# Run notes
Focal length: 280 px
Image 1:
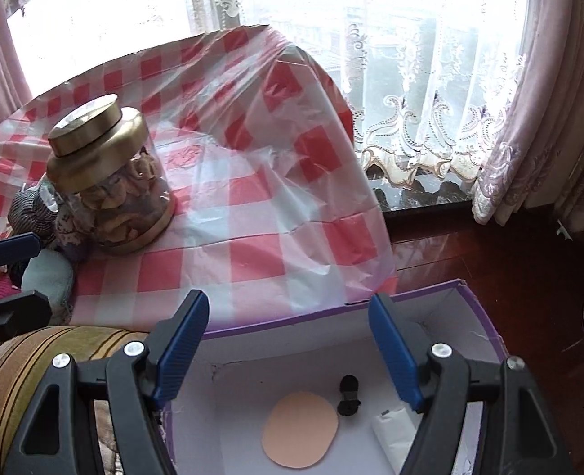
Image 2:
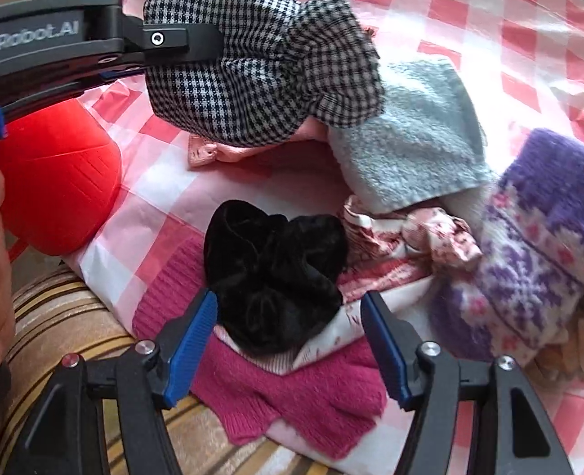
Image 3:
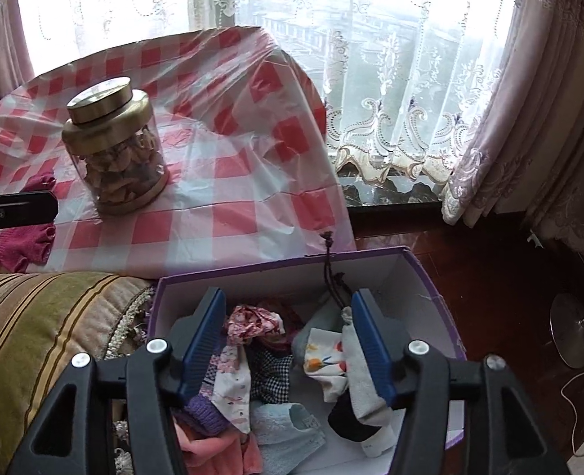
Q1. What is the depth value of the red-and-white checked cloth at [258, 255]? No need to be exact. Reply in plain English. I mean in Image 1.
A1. 0.29 m from the camera.

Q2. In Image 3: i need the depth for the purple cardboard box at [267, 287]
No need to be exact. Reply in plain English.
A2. 0.33 m from the camera.

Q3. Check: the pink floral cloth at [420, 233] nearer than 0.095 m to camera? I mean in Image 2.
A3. No.

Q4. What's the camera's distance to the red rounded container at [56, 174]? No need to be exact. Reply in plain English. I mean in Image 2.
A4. 0.14 m, roughly.

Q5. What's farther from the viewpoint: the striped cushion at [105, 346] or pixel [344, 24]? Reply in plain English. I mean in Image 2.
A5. The striped cushion at [105, 346] is farther.

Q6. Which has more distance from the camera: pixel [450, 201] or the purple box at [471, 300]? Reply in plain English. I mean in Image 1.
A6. My answer is pixel [450, 201].

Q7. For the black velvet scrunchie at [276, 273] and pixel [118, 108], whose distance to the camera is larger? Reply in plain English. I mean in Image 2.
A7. Pixel [118, 108].

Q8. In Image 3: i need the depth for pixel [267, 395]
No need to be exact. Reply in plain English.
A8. That's 0.27 m.

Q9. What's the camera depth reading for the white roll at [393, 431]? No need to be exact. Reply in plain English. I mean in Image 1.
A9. It's about 0.23 m away.

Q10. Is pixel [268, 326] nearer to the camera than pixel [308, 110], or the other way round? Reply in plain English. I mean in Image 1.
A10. I'd say pixel [268, 326].

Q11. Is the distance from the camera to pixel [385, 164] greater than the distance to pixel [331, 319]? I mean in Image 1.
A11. Yes.

